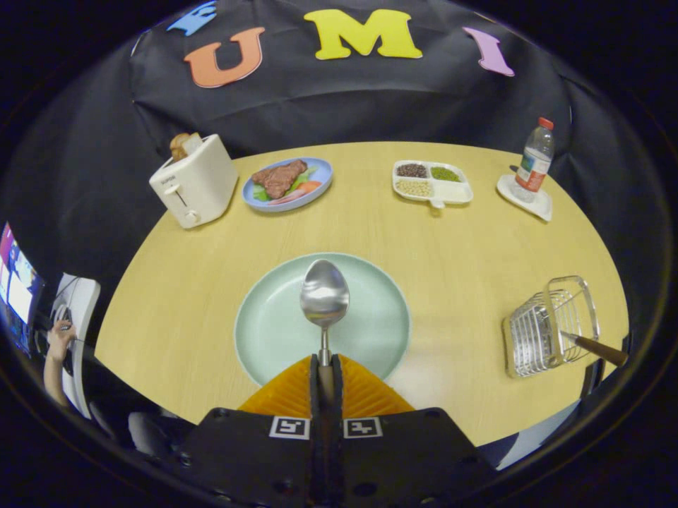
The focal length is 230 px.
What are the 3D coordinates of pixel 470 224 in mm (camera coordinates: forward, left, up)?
(347, -230, 61)

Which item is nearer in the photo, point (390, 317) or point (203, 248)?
point (390, 317)

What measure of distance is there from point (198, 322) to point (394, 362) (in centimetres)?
27.2

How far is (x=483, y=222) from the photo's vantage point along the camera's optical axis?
1.125 ft

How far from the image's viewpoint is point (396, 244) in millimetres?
340

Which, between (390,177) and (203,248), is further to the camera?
(390,177)

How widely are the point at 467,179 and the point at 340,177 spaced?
299 mm

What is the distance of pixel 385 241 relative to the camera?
13.64 inches

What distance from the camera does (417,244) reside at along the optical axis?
1.098 feet

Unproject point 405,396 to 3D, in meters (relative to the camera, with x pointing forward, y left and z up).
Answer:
(0.184, -0.071, -0.169)

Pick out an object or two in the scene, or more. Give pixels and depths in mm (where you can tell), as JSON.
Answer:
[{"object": "wire cutlery holder", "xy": [549, 327]}, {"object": "pale green plate", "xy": [270, 331], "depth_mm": 252}]

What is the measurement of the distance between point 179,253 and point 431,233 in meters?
0.483

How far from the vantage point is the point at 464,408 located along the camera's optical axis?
0.156 m

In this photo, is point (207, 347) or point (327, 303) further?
point (207, 347)

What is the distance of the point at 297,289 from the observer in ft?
0.953

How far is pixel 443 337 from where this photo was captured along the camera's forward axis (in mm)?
227

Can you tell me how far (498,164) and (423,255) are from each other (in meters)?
0.480

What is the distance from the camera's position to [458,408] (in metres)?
0.158
